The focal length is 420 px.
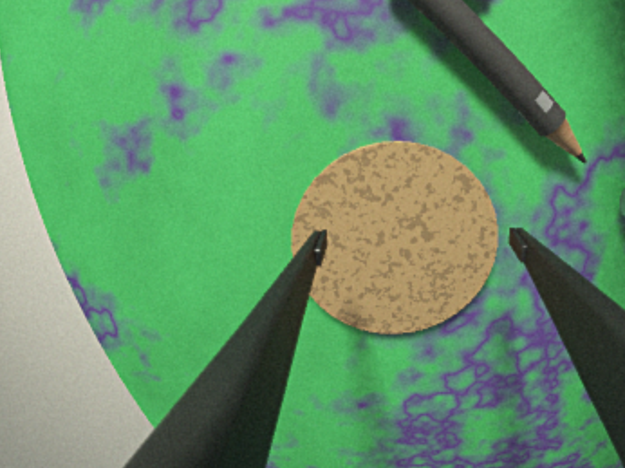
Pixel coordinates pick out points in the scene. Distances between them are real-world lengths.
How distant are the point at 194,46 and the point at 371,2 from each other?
73 millimetres

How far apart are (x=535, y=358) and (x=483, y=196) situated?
99mm

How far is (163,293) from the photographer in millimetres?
197

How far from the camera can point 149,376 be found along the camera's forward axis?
221 mm

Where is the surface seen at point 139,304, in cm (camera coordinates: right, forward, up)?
(-8.8, 20.2, -3.8)

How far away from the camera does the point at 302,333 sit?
19.5 cm

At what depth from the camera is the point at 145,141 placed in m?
0.17

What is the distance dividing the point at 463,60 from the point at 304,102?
0.211 ft

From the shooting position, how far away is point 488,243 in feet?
0.54

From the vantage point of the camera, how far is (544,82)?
0.14 meters

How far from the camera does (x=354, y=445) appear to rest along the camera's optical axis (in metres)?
0.22

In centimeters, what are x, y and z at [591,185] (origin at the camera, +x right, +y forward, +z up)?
(12.1, 15.3, 1.8)

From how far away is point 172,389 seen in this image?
222mm
